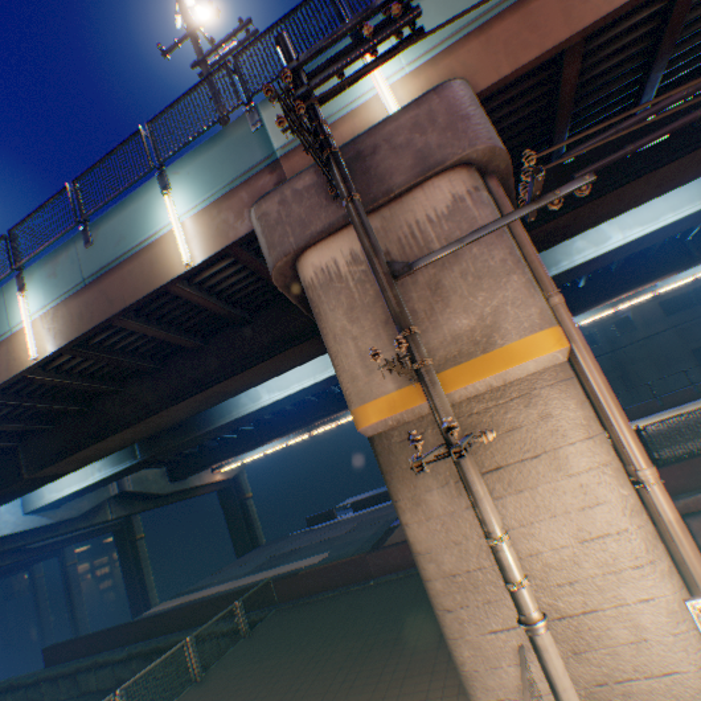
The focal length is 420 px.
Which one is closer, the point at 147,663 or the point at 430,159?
the point at 430,159

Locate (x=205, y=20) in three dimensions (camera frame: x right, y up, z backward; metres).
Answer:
(-3.56, 8.06, -10.36)

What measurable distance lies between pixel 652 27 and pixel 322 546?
26.4m

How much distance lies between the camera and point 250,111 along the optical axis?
891cm

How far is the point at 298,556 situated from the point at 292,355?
18390 mm

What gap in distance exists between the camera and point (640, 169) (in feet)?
31.9

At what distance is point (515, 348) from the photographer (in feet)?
19.8

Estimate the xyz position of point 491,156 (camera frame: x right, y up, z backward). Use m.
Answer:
(2.13, 2.96, -6.72)

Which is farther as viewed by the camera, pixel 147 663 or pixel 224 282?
pixel 147 663

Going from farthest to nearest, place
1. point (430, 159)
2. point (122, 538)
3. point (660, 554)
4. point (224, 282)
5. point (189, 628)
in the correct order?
point (122, 538), point (189, 628), point (224, 282), point (430, 159), point (660, 554)

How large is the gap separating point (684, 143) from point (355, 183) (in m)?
7.54

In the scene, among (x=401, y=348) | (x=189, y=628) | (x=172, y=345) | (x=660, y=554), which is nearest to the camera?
(x=401, y=348)

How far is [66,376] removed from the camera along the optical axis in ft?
38.8

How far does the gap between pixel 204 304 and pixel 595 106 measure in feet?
32.1

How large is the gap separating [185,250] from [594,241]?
13140 millimetres

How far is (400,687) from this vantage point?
25.8 feet

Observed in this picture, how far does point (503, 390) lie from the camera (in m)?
6.08

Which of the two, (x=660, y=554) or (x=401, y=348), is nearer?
(x=401, y=348)

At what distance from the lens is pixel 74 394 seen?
1323 centimetres

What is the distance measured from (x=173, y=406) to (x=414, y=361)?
1048 centimetres

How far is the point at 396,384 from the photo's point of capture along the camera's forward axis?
650 cm

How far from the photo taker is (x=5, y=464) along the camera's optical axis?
588 inches

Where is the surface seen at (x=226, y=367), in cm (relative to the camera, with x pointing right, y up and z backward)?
(-371, -50, -1241)
